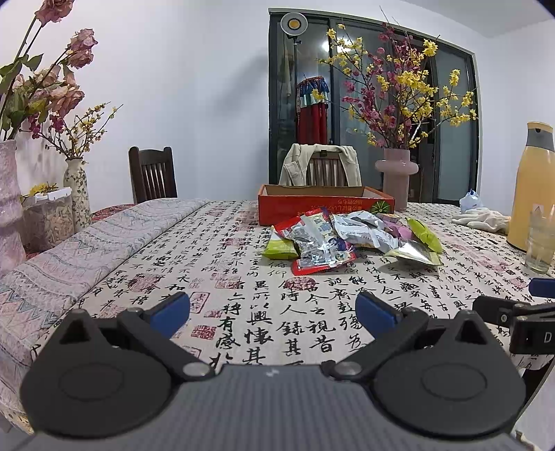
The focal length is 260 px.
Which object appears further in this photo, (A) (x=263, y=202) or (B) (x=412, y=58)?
(B) (x=412, y=58)

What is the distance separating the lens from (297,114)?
5.159 feet

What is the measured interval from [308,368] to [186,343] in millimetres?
178

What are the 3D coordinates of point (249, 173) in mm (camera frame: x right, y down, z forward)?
(-187, -450, 2029)

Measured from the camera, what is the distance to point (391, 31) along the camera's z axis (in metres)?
0.51

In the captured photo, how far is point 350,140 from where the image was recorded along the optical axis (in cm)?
221.1

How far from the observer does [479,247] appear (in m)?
0.41

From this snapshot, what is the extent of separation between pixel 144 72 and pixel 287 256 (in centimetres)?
114.4

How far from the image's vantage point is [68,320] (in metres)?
0.07

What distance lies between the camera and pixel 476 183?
2110 millimetres

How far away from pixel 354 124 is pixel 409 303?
91.15 inches

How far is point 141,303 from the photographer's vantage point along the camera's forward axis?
0.849 feet

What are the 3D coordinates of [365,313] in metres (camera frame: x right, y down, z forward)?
(0.046, 0.042, 0.120)

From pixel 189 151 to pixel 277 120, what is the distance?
0.76m

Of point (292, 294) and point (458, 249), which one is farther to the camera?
point (458, 249)

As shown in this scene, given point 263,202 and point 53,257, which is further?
point 263,202

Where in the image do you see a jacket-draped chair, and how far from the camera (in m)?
(321, 170), 1.494 m

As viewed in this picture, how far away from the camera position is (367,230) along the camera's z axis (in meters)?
0.40
